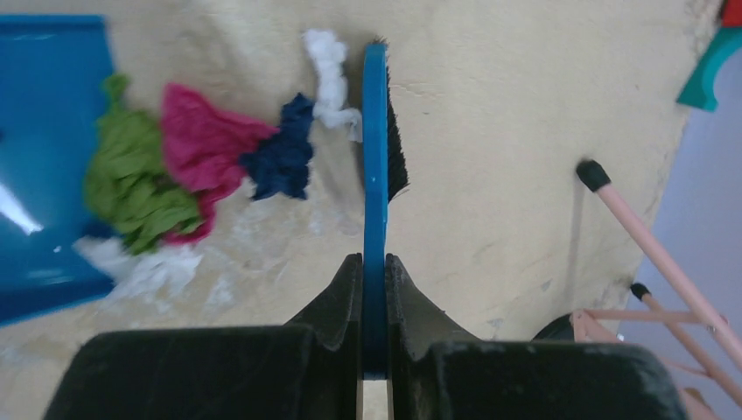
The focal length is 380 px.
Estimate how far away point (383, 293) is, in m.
0.10
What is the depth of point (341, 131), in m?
0.22
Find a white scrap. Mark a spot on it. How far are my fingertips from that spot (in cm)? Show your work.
Where the fingertips would meet: pixel (373, 282), depth ≈ 14.8 cm
White scrap: pixel (325, 48), depth ≈ 18.8 cm
Ahead = object depth − fingertip depth = 18.8 − 14.8 = 4.0 cm
Right of the fingertips ≈ -2.4 cm
Down from the fingertips ≈ -10.9 cm
Total distance = √(ahead² + right² + down²) = √(4.0² + (-2.4)² + (-10.9)²) = 11.9 cm
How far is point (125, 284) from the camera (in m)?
0.19
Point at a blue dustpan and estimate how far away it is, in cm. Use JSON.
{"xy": [55, 56], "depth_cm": 14.5}
